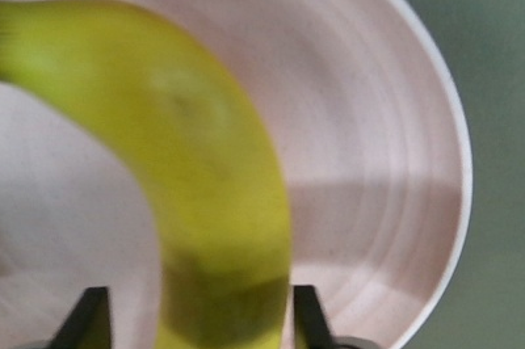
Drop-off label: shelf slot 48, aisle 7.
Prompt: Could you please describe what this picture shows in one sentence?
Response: A yellow banana lies on a round, pale pinkish dish on a grey-green surface, with dark gripper fingers at the bottom edge.

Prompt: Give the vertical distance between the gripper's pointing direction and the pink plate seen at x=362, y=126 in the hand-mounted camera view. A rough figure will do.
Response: Estimate: 2 inches up.

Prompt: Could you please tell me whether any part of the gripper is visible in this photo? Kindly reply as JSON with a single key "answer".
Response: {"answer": "yes"}

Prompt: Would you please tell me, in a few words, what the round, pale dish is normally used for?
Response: Holding or serving food.

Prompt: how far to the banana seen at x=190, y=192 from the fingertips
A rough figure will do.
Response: I'd put it at 2 inches.

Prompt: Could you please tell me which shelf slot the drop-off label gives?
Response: The drop-off label gives shelf slot 48.

